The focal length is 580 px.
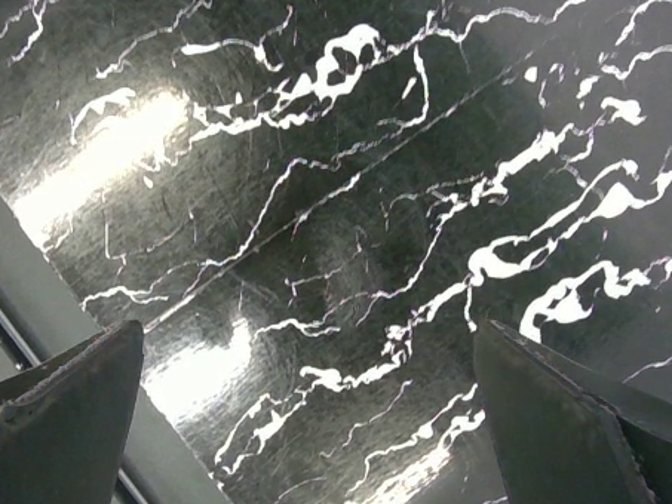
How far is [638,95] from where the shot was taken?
1.022 ft

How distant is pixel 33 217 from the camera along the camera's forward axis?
11.21 inches

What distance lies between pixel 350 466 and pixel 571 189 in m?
0.185

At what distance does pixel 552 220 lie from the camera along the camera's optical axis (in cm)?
30.7

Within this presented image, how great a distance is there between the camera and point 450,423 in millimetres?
303

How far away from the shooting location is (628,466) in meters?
0.079

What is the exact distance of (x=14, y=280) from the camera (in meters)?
0.285

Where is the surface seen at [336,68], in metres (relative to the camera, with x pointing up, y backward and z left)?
(0.093, -0.298, 0.000)

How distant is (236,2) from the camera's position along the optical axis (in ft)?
0.963

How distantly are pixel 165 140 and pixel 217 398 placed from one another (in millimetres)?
133

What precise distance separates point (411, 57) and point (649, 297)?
178 mm

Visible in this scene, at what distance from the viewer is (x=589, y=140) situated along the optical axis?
309 millimetres

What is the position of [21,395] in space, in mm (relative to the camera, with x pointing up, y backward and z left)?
(-24, -94, 52)

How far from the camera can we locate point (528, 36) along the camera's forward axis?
12.07 inches

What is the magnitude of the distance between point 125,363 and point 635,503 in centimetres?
10.6

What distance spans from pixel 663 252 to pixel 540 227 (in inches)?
2.69

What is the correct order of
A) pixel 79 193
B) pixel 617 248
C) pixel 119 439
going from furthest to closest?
pixel 617 248 > pixel 79 193 > pixel 119 439

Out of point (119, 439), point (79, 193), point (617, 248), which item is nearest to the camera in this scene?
point (119, 439)

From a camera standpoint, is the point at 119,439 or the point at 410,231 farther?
the point at 410,231

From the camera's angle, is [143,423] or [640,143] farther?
[640,143]

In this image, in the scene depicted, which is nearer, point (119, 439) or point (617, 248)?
point (119, 439)

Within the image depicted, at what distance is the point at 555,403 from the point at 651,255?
0.247 m

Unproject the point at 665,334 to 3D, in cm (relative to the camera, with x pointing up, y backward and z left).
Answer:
(-4.4, -31.2, -17.5)
